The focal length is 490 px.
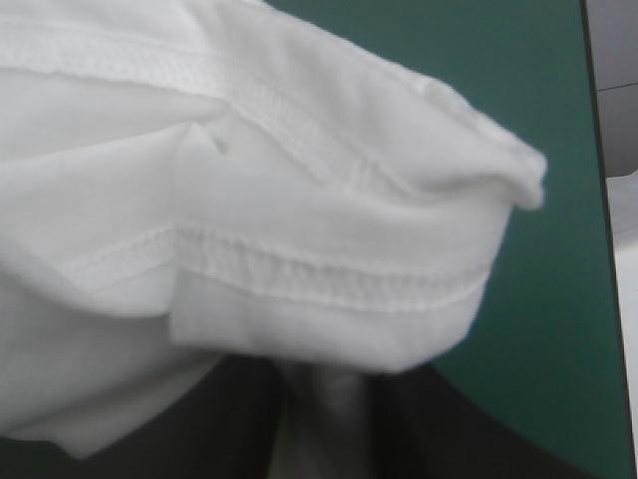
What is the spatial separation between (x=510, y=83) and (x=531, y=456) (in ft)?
0.41

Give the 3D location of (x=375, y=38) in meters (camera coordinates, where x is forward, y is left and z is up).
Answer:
(0.152, -0.018, 0.055)

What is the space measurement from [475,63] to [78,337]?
0.14 m

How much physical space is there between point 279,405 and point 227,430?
4.4cm

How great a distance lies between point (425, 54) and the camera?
0.509ft

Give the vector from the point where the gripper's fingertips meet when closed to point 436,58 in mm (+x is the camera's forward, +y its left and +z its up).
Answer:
(34, -36, 82)

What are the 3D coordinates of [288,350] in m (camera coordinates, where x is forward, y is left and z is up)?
(0.113, 0.007, -0.031)

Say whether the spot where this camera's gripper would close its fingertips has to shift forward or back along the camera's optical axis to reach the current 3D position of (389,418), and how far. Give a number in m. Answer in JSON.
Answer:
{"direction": "back", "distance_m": 0.034}

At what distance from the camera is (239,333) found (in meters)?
0.12

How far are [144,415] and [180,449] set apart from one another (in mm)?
70

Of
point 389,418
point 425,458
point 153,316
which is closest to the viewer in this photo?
point 425,458

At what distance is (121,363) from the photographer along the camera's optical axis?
12.1cm

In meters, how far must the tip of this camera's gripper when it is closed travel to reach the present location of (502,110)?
0.10

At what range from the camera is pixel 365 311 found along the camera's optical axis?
116 millimetres

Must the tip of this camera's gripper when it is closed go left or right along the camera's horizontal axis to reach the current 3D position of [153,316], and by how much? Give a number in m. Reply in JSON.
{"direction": "left", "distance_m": 0.041}

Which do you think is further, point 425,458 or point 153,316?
point 153,316

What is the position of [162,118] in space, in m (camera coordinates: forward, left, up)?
(0.134, 0.042, 0.027)

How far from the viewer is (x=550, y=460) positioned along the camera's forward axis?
2.51 inches

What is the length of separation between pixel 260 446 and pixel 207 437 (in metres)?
0.02

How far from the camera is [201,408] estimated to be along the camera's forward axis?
0.252 ft

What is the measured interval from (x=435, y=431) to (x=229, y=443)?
0.095ft

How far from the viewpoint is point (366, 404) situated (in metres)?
0.11

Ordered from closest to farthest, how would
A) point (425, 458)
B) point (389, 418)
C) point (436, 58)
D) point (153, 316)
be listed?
point (425, 458), point (389, 418), point (153, 316), point (436, 58)

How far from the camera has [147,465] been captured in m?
0.06

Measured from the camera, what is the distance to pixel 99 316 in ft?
0.40
